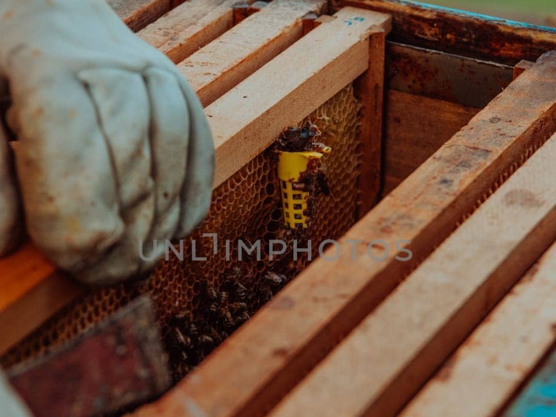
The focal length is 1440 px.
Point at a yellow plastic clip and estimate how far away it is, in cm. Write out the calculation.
Location: (294, 188)
Opposite edges: (291, 227), (299, 151)
Size in pixels = sqrt((299 - 291)^2 + (227 - 151)^2) = 76 px
Actual size ≈ 4.4 cm
Depth = focal length * actual size / size in pixels = 1440 * 4.4 / 76 = 83.4 cm
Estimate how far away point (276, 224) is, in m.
0.873
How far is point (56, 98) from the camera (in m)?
0.634
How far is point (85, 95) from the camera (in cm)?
64.0
